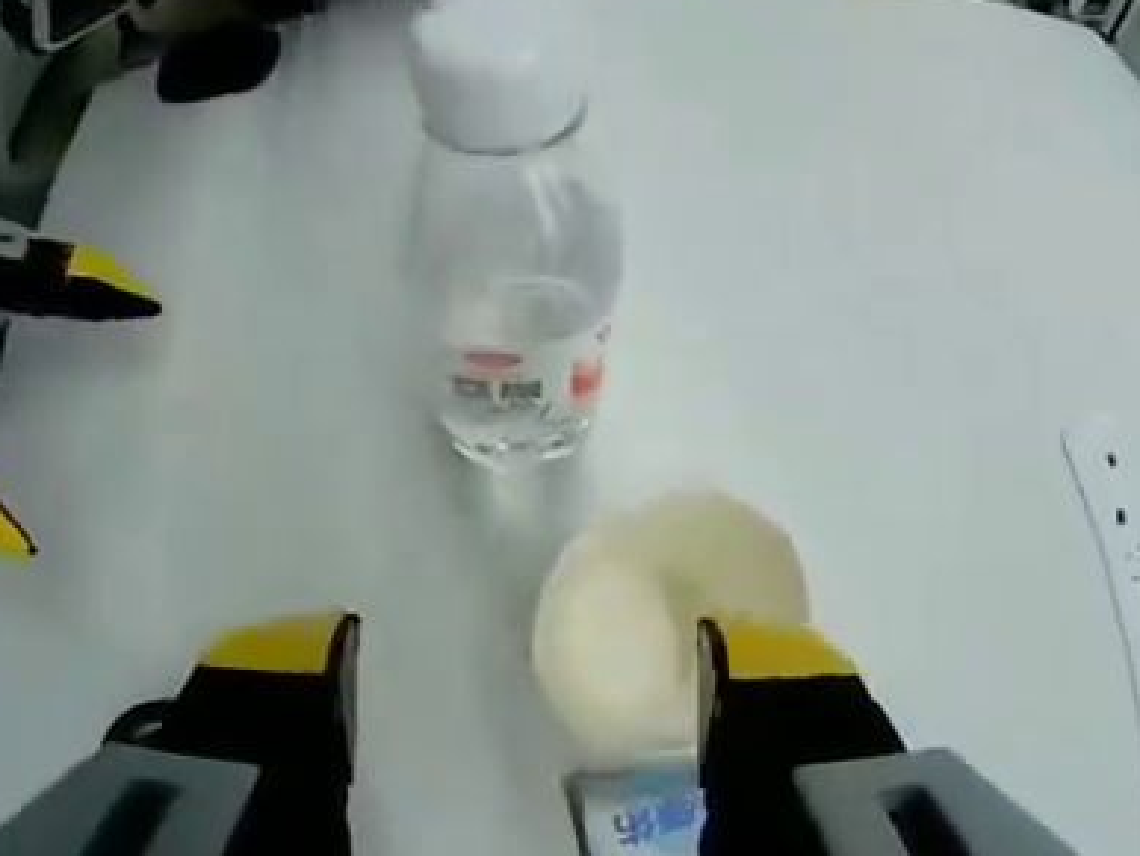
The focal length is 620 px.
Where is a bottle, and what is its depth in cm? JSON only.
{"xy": [515, 249], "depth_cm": 12.7}
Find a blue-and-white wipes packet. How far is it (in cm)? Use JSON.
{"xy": [642, 819], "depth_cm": 16.4}
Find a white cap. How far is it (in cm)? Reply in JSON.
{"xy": [497, 90], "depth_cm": 9.8}
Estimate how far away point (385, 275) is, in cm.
29.1
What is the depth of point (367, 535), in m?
0.230
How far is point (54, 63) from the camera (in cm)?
178.6
